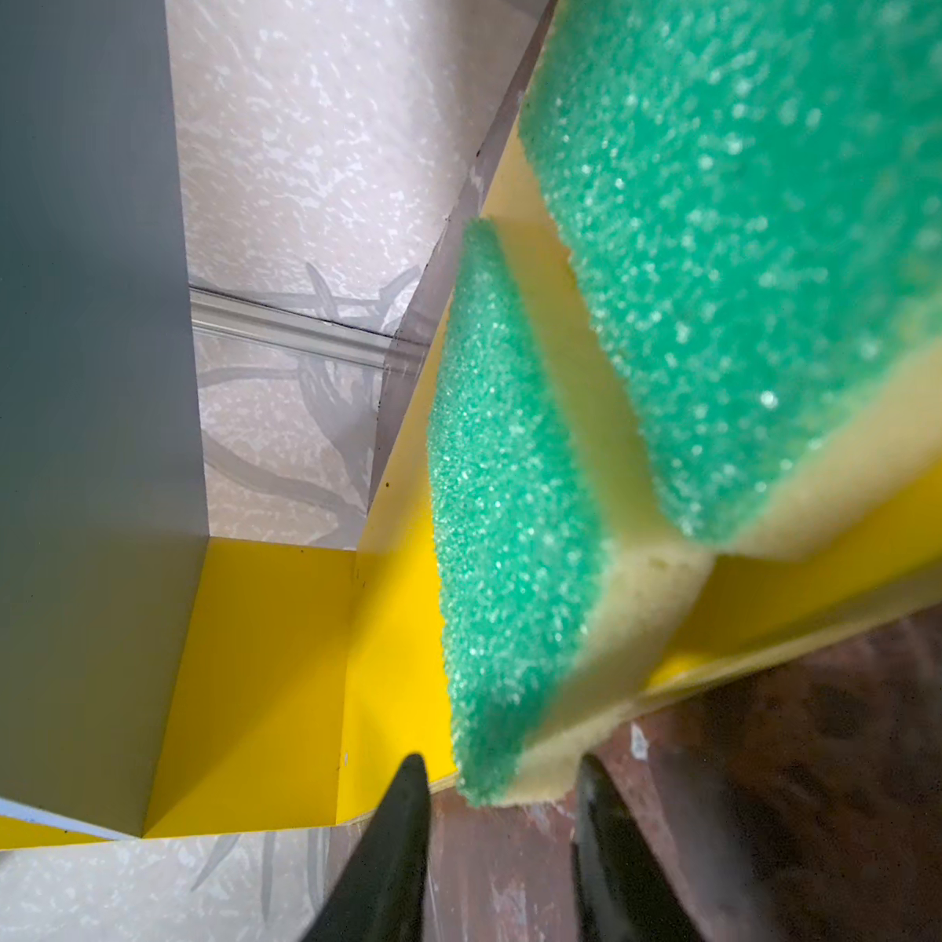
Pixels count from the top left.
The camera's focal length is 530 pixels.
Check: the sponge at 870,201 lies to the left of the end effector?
No.
